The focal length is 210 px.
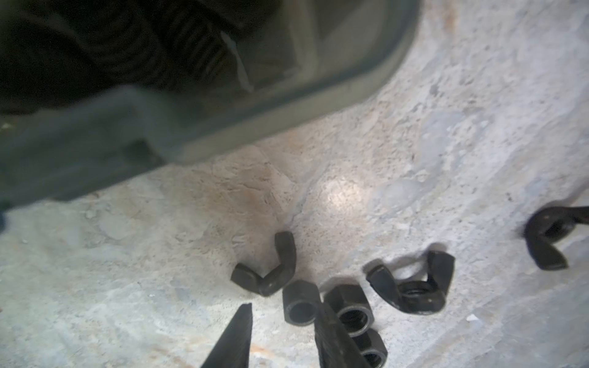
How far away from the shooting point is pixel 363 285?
10.2 cm

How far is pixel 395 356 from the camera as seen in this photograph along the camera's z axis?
0.413 feet

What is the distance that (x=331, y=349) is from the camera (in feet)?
0.223

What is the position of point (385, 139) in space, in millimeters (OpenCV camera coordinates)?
(37, -19, 76)

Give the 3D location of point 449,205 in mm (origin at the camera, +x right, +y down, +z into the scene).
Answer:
(70, 5, 88)

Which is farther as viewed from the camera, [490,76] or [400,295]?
[400,295]

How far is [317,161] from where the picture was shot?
0.257ft

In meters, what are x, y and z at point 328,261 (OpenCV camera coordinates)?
(0.020, 0.030, 0.095)

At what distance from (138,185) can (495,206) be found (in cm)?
14.8

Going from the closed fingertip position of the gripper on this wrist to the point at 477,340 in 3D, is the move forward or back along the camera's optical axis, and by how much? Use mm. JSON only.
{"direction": "forward", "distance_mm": 28}

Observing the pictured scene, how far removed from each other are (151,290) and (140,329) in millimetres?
28

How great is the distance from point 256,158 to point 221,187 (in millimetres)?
17

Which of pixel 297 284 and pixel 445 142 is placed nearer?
pixel 445 142

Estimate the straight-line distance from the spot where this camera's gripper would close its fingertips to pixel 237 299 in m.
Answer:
0.025

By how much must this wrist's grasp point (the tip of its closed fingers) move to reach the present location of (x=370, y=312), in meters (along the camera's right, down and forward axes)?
(0.040, 0.003, 0.003)

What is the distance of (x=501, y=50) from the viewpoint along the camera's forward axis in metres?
0.067

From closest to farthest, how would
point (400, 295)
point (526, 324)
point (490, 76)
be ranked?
1. point (490, 76)
2. point (400, 295)
3. point (526, 324)

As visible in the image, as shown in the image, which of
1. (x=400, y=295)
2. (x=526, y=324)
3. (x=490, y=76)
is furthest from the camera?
(x=526, y=324)

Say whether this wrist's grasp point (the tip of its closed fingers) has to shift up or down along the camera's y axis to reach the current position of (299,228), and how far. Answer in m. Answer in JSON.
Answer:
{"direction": "up", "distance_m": 0.036}

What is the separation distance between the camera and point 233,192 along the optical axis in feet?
0.265

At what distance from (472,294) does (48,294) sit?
21.2 centimetres

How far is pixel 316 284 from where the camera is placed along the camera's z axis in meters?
0.100

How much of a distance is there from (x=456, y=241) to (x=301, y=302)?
77mm

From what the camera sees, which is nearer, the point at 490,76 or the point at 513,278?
the point at 490,76

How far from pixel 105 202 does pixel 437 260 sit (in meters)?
0.142

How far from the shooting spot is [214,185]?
0.261 ft

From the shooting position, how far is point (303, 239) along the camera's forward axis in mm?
90
